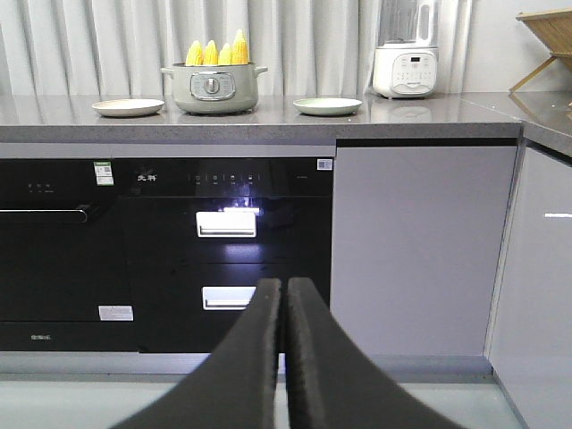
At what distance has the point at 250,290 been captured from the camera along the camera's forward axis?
1.32m

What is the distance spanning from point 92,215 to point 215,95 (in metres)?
0.48

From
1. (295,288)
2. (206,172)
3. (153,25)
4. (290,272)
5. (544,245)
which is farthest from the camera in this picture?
(153,25)

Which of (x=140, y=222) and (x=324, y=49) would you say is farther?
(x=324, y=49)

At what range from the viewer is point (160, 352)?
139.9 cm

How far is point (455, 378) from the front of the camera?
4.626 ft

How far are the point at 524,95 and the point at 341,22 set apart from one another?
2.296 ft

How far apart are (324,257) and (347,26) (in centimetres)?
87.9

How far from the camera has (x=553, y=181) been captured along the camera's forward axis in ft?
3.21

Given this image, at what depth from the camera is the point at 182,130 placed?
1.13m

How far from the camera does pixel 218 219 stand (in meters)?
1.23

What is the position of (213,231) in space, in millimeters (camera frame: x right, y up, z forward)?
(-205, -83, 1244)

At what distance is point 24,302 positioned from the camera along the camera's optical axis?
132.7cm

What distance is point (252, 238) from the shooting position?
4.110 feet

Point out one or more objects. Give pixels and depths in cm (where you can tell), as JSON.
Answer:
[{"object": "grey countertop", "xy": [268, 121]}, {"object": "white blender", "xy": [404, 58], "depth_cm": 146.3}, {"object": "light green plate", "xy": [328, 105]}, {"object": "cream plate", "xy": [129, 108], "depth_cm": 126.4}, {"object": "pale green pot", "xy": [213, 87], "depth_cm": 126.1}, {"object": "wooden rack", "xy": [548, 28], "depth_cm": 145.2}]

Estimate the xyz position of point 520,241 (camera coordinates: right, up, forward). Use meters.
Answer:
(0.592, -0.102, 1.134)

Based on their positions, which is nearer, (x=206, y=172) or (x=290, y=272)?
(x=206, y=172)
